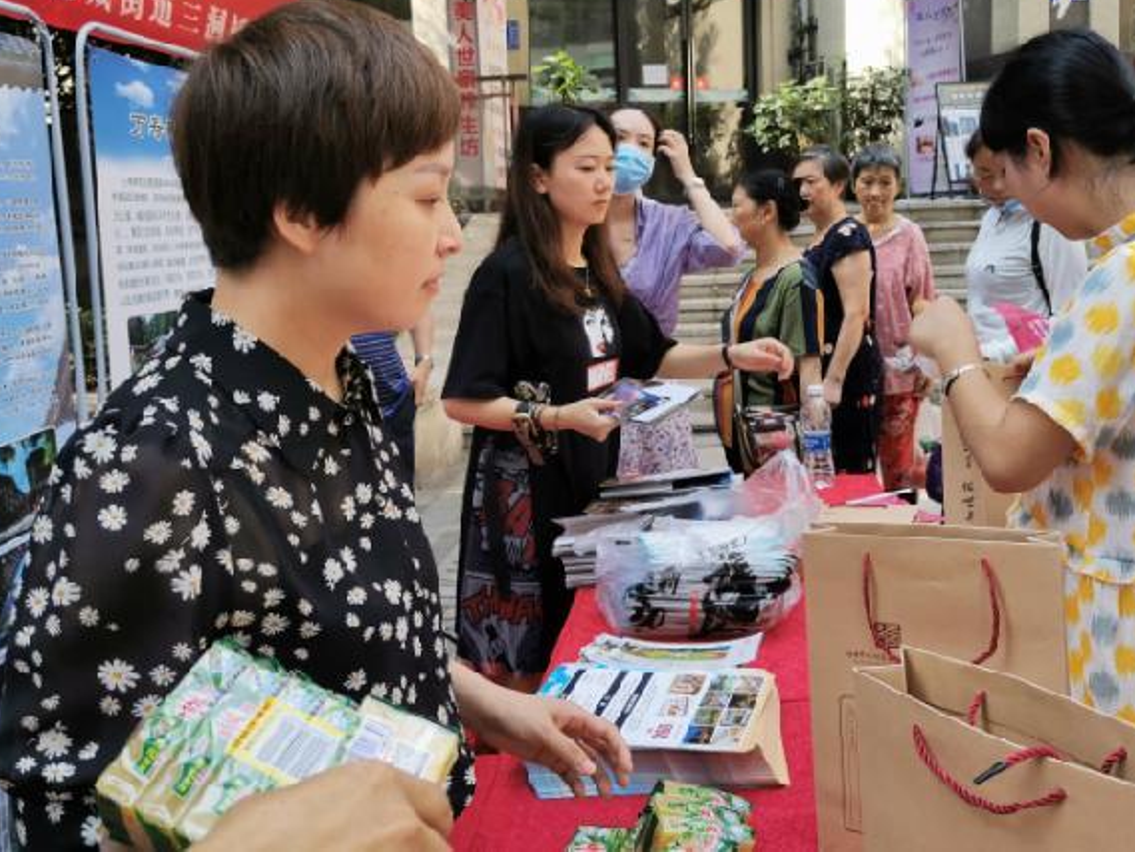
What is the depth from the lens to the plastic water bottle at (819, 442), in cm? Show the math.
Edges: (811, 383), (820, 489)
Real span parallel to the image plane ≈ 29.2 cm
Span in pixels = sqrt((820 - 811)^2 + (489 - 383)^2) = 106 px
Focal length ≈ 1070 px
Depth = focal length * real span / span in pixels = 1070 * 29.2 / 106 = 294.8 cm
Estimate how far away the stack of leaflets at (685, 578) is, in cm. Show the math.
Edges: (595, 582), (800, 578)
Real span parallel to the image plane ≈ 36.0 cm
Span in pixels = sqrt((800 - 595)^2 + (582 - 578)^2) = 205 px
Depth = focal length * real span / span in pixels = 1070 * 36.0 / 205 = 187.9 cm
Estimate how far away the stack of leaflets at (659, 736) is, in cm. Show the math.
Edges: (526, 769), (785, 754)
Real span parallel to the image plane ≈ 35.4 cm
Span in pixels = sqrt((785 - 526)^2 + (769 - 754)^2) = 259 px
Depth = focal length * real span / span in pixels = 1070 * 35.4 / 259 = 146.2 cm
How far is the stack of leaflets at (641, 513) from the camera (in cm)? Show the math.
Edges: (555, 557), (729, 470)
Real span parallel to the image plane ≈ 39.9 cm
Span in pixels = sqrt((729 - 555)^2 + (557 - 470)^2) = 195 px
Depth = focal length * real span / span in pixels = 1070 * 39.9 / 195 = 218.9 cm
